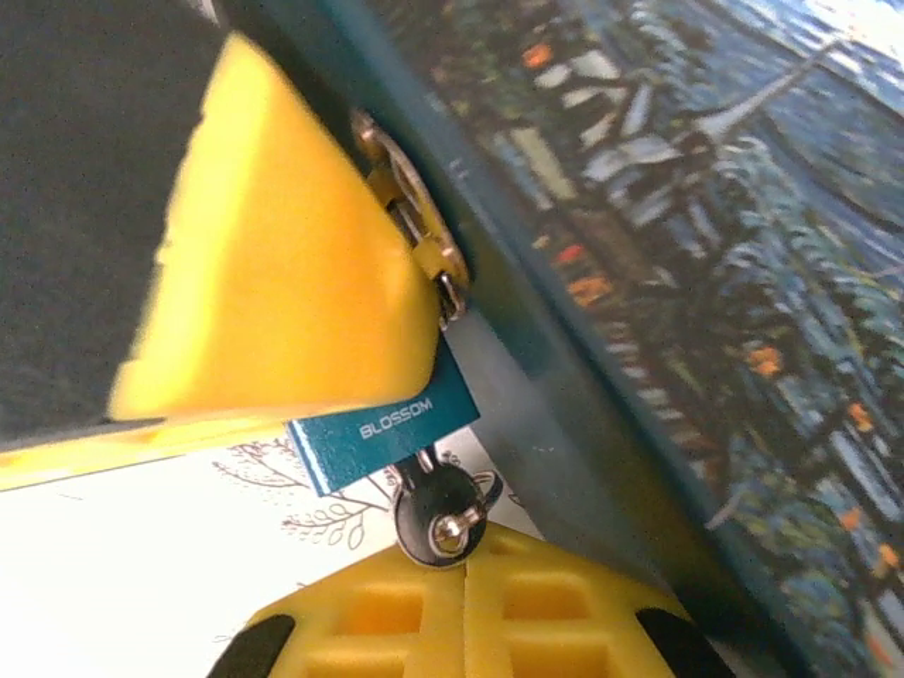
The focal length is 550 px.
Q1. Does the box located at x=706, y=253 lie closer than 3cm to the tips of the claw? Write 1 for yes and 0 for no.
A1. 0

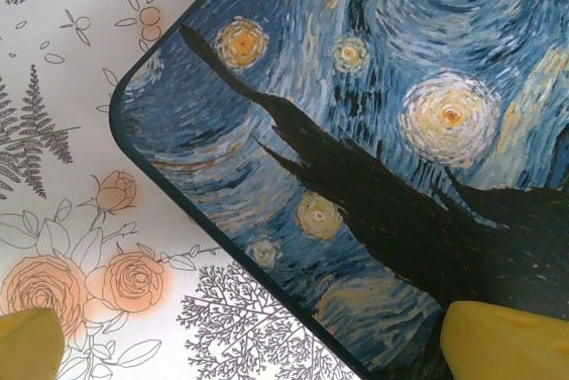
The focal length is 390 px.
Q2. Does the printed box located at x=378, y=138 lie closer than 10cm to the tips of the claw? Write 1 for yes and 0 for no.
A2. 1

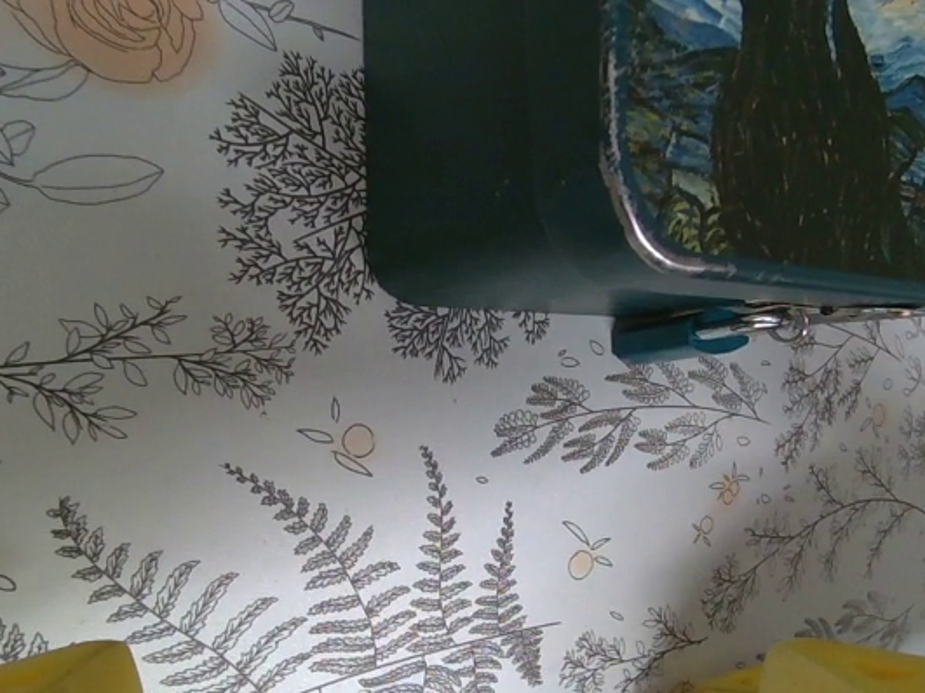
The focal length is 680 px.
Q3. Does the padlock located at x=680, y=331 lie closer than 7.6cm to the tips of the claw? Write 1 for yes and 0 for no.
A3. 0

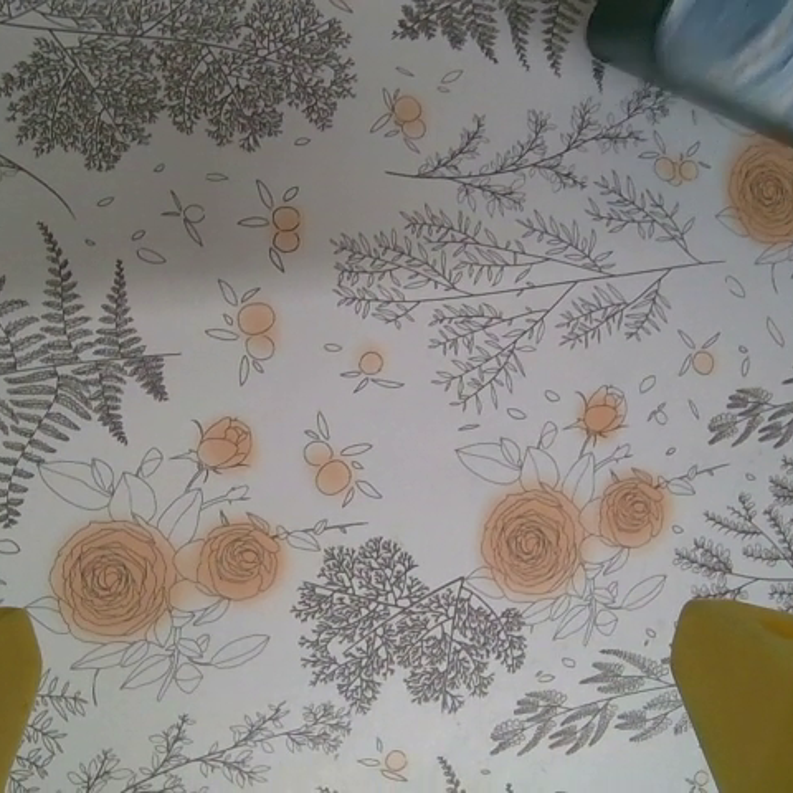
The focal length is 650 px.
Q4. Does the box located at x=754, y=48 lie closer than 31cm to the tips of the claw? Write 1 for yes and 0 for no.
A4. 1

